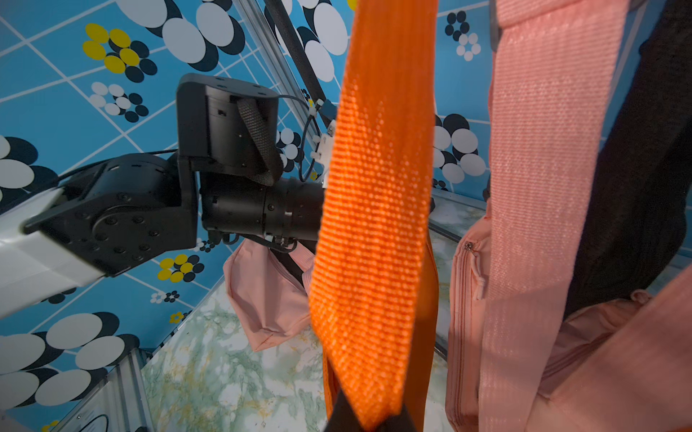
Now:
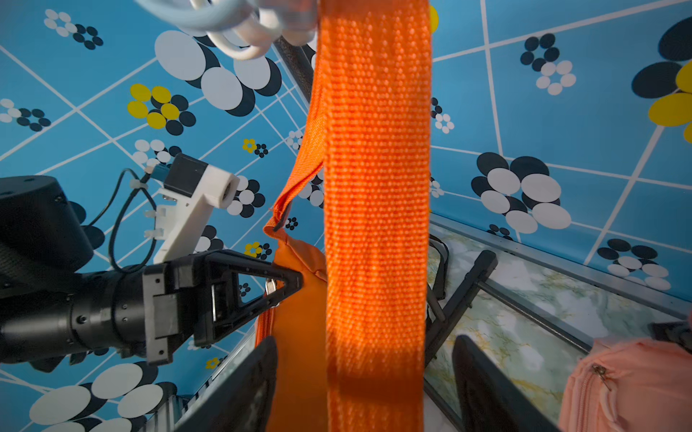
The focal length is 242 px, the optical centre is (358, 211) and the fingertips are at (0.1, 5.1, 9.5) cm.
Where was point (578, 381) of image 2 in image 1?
[459, 258]
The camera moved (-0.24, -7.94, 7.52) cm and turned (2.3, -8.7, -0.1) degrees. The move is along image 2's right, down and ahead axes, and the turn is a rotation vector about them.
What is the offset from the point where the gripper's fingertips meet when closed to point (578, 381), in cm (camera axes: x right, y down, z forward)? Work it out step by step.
Match in image 1: (459, 258)
Lens distortion: small
Without the rotation = (459, 258) rotated by (-2.3, 8.7, 0.1) degrees = (507, 273)
Disparity in y = 273 - 381 = -108 px
Pixels from centre = 273 - 211 = 62 px
Depth = (focal length * move down - pixels from centre * move ahead) / disparity = (242 * (-7.94) - 62 * 7.52) / (-108) = (-1921.48 - 466.24) / (-108) = -2387.72 / (-108) = 22.1 cm
Right of the camera ~ 20.0 cm
Down from the camera ~ 14.6 cm
From the fingertips = (right, down, depth) - fingertips = (20.0, 14.6, 22.1) - (0.1, 5.1, 9.5) = (19.9, 9.5, 12.6) cm
Between the fingers? no
